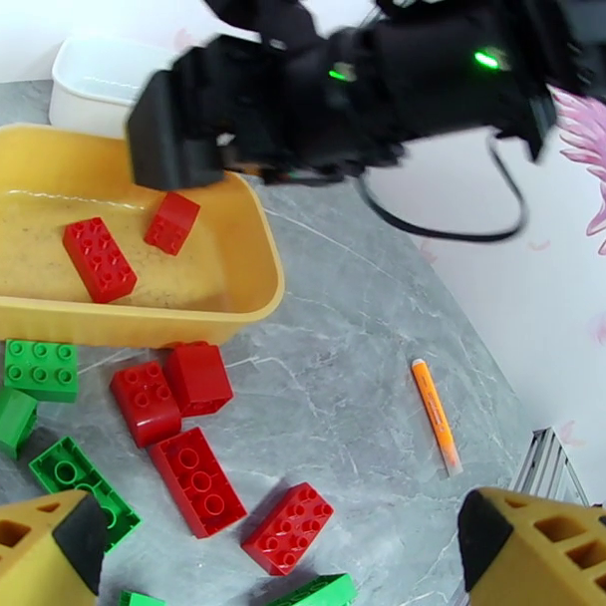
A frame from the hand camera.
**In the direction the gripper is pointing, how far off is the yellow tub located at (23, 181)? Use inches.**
Looks like 9.4 inches.

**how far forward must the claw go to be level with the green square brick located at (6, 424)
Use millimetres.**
That'd be 74 millimetres.

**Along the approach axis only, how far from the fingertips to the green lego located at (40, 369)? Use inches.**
4.6 inches forward.

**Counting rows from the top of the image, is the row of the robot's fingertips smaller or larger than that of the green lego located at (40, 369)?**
The row number is larger for the robot's fingertips.

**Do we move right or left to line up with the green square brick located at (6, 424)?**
left

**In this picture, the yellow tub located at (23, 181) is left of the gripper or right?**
Left for the yellow tub located at (23, 181).

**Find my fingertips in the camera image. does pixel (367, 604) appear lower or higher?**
Pixel (367, 604) is lower in the camera image.

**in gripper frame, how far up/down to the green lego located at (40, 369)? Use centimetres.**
The up/down move of the end effector in its own frame that lines it up with the green lego located at (40, 369) is 4.3 centimetres down.

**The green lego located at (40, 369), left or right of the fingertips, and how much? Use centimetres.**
Probably 14.5 centimetres left.

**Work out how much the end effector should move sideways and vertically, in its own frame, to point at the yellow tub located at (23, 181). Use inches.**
It's 8.4 inches left and 2.0 inches up in the gripper's frame.

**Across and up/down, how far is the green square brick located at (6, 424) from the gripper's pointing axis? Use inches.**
You'd move 5.9 inches left and 1.9 inches down.

